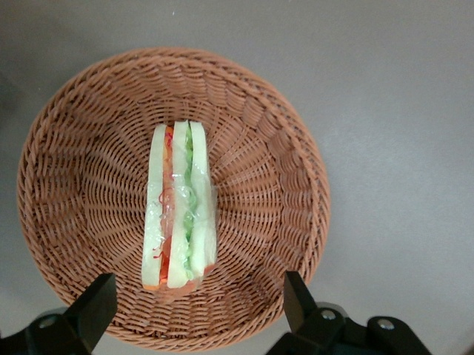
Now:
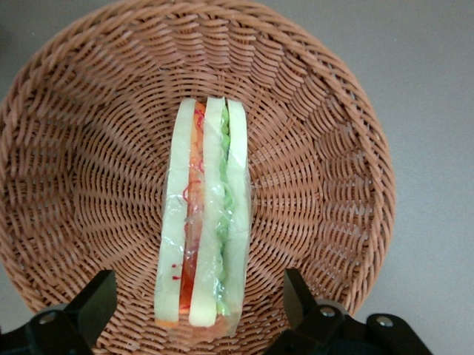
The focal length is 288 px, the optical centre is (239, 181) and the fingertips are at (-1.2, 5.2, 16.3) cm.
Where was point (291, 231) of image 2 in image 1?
[258, 218]
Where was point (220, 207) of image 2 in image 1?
[185, 205]
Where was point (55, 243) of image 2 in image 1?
[75, 249]
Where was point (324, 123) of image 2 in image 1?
[268, 129]
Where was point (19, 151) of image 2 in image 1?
[40, 181]
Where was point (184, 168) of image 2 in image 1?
[159, 180]
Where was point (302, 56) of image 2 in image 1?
[237, 83]
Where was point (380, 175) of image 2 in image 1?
[312, 166]
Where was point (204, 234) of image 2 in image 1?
[175, 225]
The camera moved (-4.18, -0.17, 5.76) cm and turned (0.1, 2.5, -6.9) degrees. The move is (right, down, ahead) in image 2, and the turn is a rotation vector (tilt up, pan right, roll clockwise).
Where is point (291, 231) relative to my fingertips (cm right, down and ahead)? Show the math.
Match in image 1: (258, 218)
Lens distortion: small
Corrected for the turn = (258, 218) rotated by (-0.1, -2.5, 6.9) degrees = (241, 220)
Parallax in x = 241 - 291 = -50 px
Pixels from centre = 241 - 239 = 2 px
Depth = (focal length × move right - pixels from centre × move ahead) / parallax = (288 × (-4.18) - 2 × 5.76) / (-50) = (-1203.84 - 11.52) / (-50) = -1215.36 / (-50) = 24.3 cm
Right of the camera = (x - centre x) × depth / focal length = (291 - 239) × 24.3 / 288 = 4.4 cm
Down from the camera = (y - centre y) × depth / focal length = (231 - 181) × 24.3 / 288 = 4.2 cm
Offset = (right, down, depth) - fingertips = (4.4, 4.2, 24.3) - (-1.2, 5.2, 16.3) = (5.6, -1.0, 8.0) cm
Is that point where the fingertips would close? no
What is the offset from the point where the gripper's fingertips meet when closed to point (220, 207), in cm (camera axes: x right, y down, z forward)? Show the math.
Match in image 1: (185, 205)
Lens distortion: small
Corrected for the turn = (185, 205) rotated by (-0.1, -2.5, 6.9) degrees = (169, 198)
Parallax in x = 169 - 220 = -51 px
Pixels from centre = 169 - 239 = -70 px
Depth = (focal length × move right - pixels from centre × move ahead) / parallax = (288 × (-4.18) - (-70) × 5.76) / (-51) = (-1203.84 - (-403.2)) / (-51) = -800.64 / (-51) = 15.7 cm
Right of the camera = (x - centre x) × depth / focal length = (220 - 239) × 15.7 / 288 = -1.0 cm
Down from the camera = (y - centre y) × depth / focal length = (207 - 181) × 15.7 / 288 = 1.4 cm
Offset = (right, down, depth) - fingertips = (-1.0, 1.4, 15.7) - (-1.2, 5.2, 16.3) = (0.2, -3.8, -0.6) cm
Is that point where the fingertips would close? no
